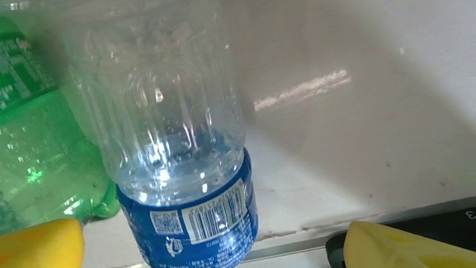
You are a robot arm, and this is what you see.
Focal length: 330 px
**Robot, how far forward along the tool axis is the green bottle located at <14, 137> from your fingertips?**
48 mm

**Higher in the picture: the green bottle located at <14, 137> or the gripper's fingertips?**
the green bottle located at <14, 137>

